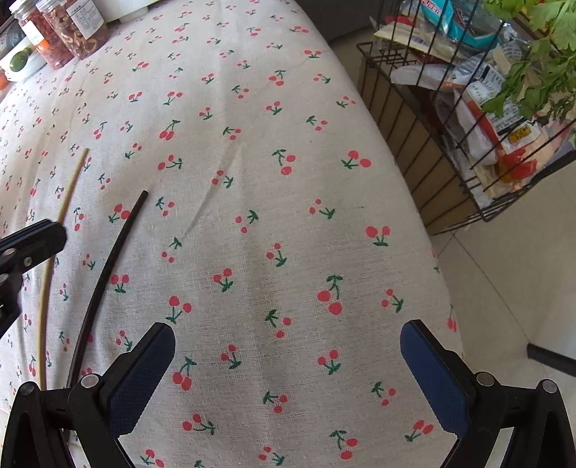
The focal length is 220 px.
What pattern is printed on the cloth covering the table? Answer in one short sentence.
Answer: The cloth has a repeating print of small red cherries with green leaves.
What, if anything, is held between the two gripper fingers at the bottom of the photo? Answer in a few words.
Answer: Nothing, the gripper is empty.
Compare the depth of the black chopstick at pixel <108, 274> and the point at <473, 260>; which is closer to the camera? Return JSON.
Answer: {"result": "black chopstick at pixel <108, 274>"}
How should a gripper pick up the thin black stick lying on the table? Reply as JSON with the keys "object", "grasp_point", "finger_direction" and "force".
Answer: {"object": "thin black stick", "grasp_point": "near the middle of its length", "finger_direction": "close across its narrow width", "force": "gentle but firm"}
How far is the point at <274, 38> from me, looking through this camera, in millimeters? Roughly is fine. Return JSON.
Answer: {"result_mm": 184}
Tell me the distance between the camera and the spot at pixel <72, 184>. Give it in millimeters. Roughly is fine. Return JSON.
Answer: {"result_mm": 154}
